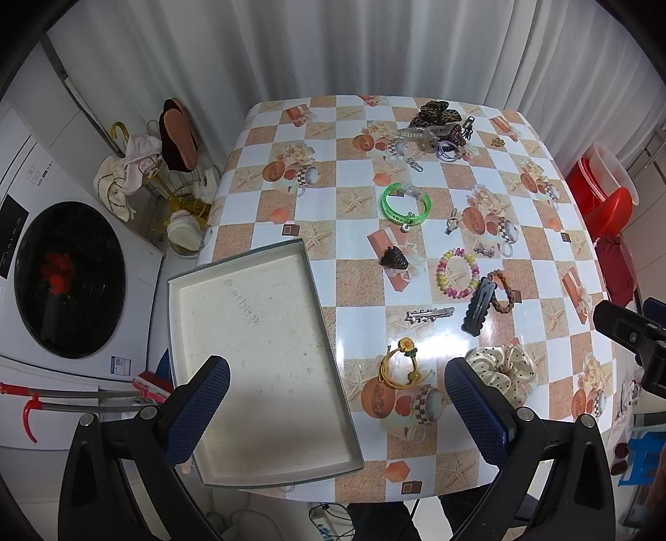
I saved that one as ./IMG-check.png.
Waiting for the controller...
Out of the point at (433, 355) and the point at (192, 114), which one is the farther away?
the point at (192, 114)
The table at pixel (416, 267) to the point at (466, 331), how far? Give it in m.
0.113 metres
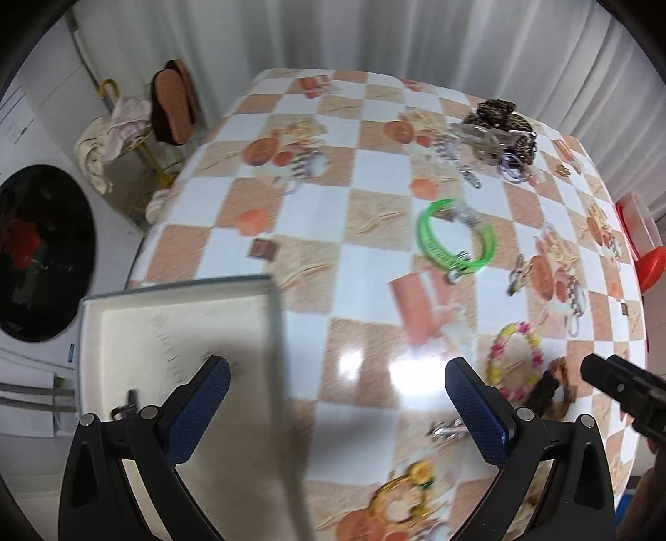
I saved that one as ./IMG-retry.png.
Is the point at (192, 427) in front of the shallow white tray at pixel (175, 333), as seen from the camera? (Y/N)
Y
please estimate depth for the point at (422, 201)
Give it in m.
0.243 metres
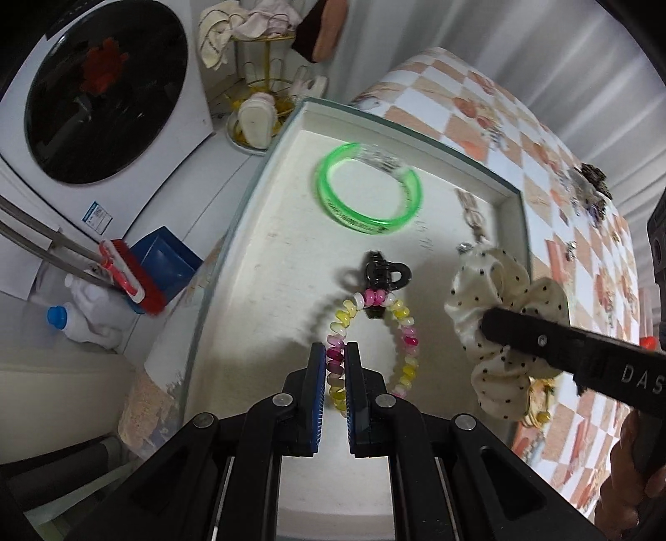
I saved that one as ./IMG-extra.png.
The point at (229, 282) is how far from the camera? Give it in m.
0.143 metres
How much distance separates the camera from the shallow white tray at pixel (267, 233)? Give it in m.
0.163 metres
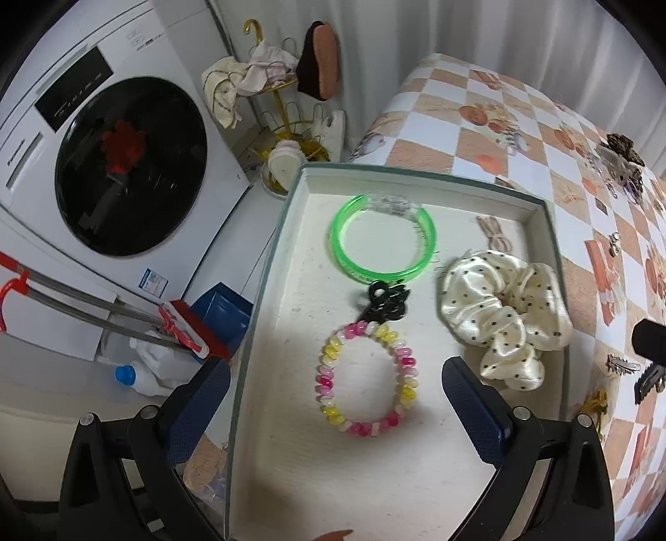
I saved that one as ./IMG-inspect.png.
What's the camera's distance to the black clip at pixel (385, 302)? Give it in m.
0.157 metres
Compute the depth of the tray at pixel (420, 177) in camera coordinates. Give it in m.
0.178 metres
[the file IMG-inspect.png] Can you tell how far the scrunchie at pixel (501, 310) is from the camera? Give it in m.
0.135 metres
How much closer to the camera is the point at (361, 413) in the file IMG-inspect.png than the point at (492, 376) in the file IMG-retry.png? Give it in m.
0.031 metres
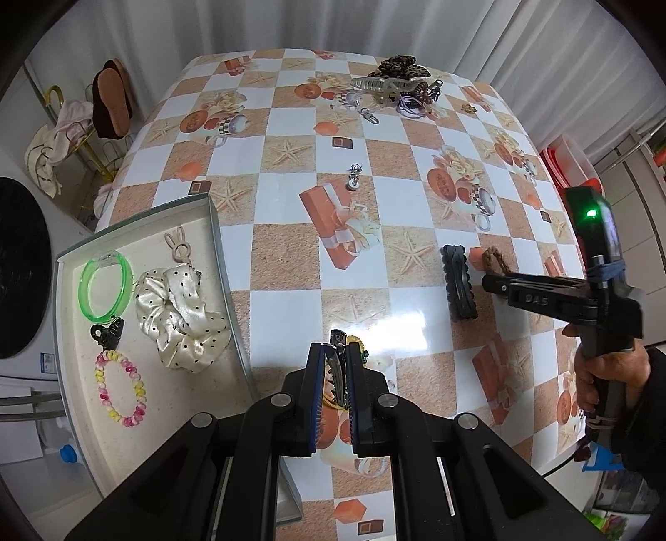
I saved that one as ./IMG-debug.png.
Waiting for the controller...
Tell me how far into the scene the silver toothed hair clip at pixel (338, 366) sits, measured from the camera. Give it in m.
0.123 metres
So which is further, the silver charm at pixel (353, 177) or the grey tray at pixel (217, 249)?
the silver charm
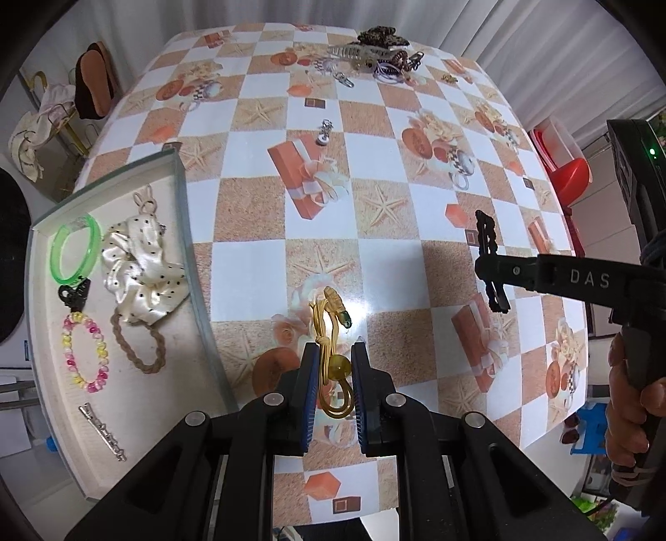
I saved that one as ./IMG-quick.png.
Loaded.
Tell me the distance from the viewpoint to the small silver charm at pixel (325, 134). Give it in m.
0.246 metres
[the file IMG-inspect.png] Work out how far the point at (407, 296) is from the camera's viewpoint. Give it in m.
0.171 metres
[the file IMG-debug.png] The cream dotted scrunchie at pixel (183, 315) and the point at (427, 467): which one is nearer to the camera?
the point at (427, 467)
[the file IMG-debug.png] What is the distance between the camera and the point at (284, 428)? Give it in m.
0.070 metres
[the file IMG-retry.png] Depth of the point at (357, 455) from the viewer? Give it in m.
0.163 metres
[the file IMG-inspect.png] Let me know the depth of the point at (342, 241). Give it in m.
0.196 metres
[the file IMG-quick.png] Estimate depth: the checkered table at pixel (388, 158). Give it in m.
0.257 metres
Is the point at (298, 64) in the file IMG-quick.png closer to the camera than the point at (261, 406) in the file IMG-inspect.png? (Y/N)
N
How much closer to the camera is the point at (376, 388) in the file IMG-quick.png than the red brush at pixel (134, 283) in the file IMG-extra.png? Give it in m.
0.393 metres
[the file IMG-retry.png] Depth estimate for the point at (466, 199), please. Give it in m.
0.247 metres
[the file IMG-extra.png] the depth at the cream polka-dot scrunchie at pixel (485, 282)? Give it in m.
0.119 metres
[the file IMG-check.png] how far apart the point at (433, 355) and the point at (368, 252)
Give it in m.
0.164 metres
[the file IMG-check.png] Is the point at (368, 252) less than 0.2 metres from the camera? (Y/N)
N
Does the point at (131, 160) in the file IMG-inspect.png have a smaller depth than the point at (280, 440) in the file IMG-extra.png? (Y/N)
N
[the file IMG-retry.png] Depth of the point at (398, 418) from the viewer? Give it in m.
0.173 metres
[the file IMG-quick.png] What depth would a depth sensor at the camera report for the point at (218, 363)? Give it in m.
0.179 metres
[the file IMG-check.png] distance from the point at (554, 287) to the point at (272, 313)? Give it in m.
0.447 metres
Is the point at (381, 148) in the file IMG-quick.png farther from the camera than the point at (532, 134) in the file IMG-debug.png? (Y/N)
N
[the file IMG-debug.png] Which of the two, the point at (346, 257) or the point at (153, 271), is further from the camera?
the point at (346, 257)
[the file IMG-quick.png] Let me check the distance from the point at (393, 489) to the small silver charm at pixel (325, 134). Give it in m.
0.368 metres
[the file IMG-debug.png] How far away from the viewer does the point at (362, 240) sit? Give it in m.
0.251 metres
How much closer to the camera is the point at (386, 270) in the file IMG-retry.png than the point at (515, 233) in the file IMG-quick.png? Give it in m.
0.061 metres
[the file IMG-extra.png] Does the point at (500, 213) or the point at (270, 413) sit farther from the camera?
the point at (500, 213)
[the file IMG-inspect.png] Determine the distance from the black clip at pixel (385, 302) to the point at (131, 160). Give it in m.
0.689 metres
